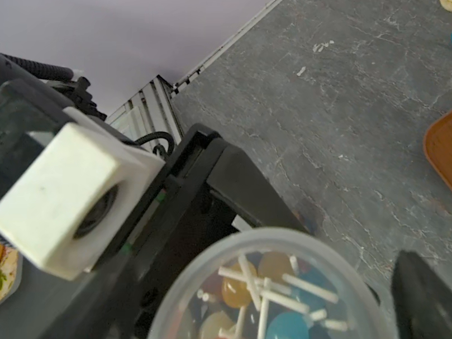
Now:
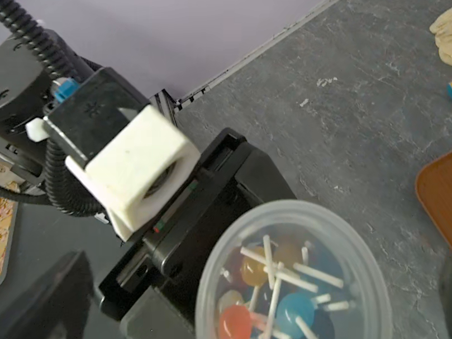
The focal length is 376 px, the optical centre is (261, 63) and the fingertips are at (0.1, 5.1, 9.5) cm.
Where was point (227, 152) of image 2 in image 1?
[198, 151]
